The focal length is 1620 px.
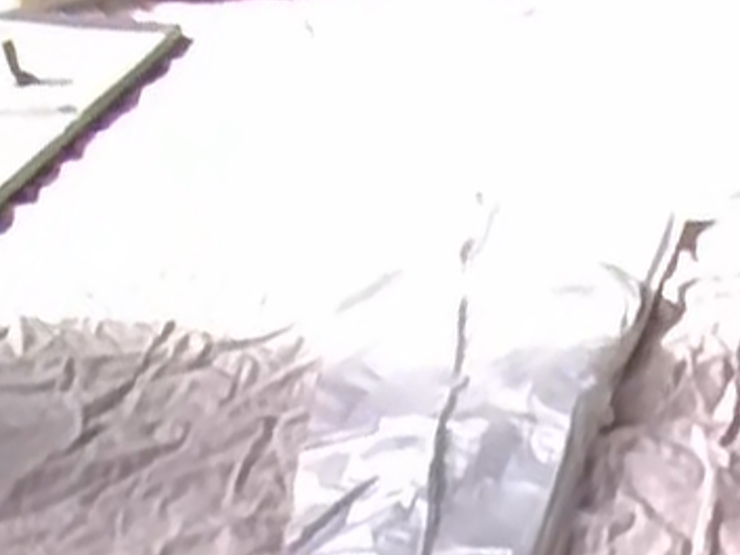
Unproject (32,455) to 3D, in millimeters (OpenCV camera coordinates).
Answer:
(-123, 65, 604)

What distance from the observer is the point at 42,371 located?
0.649m

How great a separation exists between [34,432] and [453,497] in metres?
0.174

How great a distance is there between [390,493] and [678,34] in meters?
0.530

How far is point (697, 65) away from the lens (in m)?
1.013

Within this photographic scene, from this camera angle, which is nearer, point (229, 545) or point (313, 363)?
point (229, 545)

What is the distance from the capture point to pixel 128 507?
1.904ft

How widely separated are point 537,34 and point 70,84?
0.272 metres

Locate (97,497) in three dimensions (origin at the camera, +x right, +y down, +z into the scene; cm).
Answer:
(-9.6, 7.8, 58.6)

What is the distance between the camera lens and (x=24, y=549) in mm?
566

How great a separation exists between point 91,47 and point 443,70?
0.200 meters

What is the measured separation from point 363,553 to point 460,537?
32 millimetres

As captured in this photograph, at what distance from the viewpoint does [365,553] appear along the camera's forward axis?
529mm

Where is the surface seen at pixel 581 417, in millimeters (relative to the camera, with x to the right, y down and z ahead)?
(74, 49, 568)

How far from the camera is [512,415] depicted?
22.28 inches

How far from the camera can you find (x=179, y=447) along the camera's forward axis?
60.6 centimetres

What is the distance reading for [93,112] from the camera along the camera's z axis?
33.11 inches

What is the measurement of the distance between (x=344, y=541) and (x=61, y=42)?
471 millimetres

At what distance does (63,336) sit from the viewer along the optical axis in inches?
26.08

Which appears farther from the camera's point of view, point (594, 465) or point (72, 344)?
point (72, 344)
